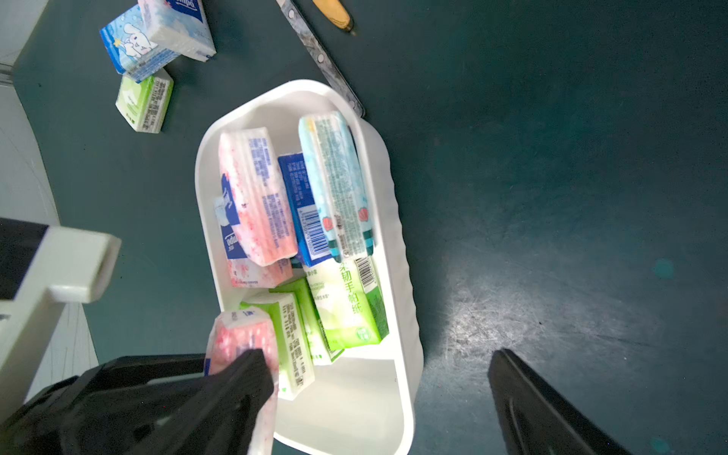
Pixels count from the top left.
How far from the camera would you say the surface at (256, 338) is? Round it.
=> 0.15 m
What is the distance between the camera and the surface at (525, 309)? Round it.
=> 0.18 m
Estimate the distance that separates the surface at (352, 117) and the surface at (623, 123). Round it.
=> 0.16 m
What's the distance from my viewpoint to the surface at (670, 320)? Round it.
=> 0.15 m
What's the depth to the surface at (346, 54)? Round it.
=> 0.21 m
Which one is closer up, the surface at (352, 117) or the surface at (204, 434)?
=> the surface at (204, 434)
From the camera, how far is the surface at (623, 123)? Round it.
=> 0.15 m
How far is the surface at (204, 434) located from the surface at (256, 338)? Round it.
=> 0.08 m
